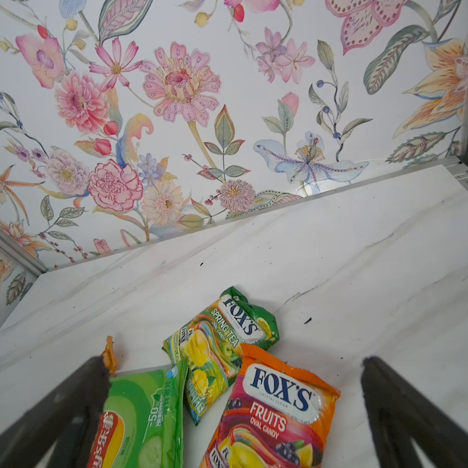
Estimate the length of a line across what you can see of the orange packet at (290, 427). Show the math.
Actual size ≈ 11.1 cm
Edges: (226, 406), (326, 440)
Apparent size = √((326 - 226)² + (440 - 406)²) = 106 px
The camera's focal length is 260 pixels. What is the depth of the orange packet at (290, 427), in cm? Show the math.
Depth = focal length × actual size / apparent size = 260 × 11.1 / 106 = 27.2 cm
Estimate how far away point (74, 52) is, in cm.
47.7
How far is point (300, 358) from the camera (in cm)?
34.7
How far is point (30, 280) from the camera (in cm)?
85.5
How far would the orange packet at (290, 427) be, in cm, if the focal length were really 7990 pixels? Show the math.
Depth = focal length × actual size / apparent size = 7990 × 11.1 / 106 = 836.7 cm
